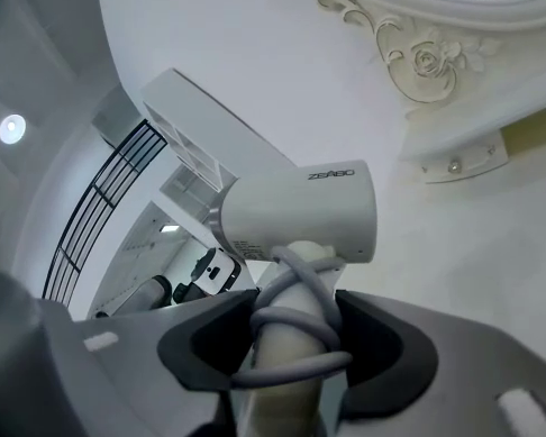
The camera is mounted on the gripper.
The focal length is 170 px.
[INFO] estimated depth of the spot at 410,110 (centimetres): 24.2
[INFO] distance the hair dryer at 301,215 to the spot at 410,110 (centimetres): 37.2
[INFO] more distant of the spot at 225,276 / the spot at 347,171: spot at 225,276
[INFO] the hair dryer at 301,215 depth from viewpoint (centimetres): 9.9
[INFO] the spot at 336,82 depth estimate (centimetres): 34.6
